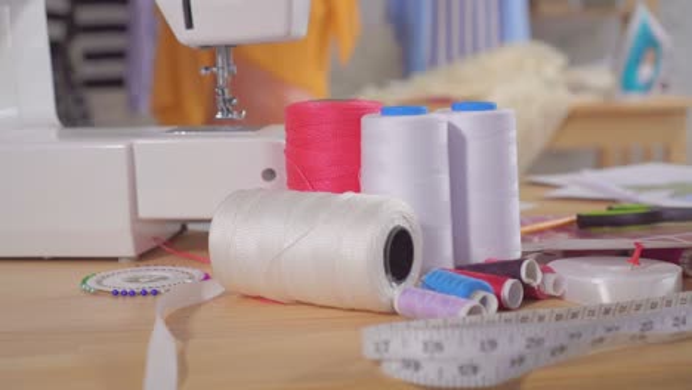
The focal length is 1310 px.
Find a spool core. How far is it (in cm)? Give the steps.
Location: (398, 254)
Edge pixels: (397, 284), (401, 226)
Size in the image = sqrt((401 - 397)**2 + (284 - 226)**2) = 58 px
Real size ~ 3.3 cm
Depth = focal length * real size / size in the image = 1310 * 3.3 / 58 = 74.5 cm
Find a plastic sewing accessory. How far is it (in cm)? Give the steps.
Location: (141, 279)
Edge pixels: (82, 285), (207, 275)
Size in the image = sqrt((207 - 82)**2 + (285 - 275)**2) = 125 px
Real size ~ 7.8 cm
Depth = focal length * real size / size in the image = 1310 * 7.8 / 125 = 81.7 cm
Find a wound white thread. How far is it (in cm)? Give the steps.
Location: (315, 247)
Edge pixels: (209, 241), (420, 254)
Size in the image = sqrt((420 - 209)**2 + (254 - 241)**2) = 211 px
Real size ~ 11.7 cm
Depth = focal length * real size / size in the image = 1310 * 11.7 / 211 = 72.6 cm
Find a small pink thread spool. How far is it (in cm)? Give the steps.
Location: (433, 305)
Edge pixels: (395, 300), (484, 309)
Size in the image = sqrt((484 - 395)**2 + (309 - 300)**2) = 89 px
Real size ~ 4.7 cm
Depth = focal length * real size / size in the image = 1310 * 4.7 / 89 = 69.2 cm
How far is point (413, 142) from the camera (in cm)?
75.4
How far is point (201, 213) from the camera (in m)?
0.893
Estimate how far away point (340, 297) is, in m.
0.718
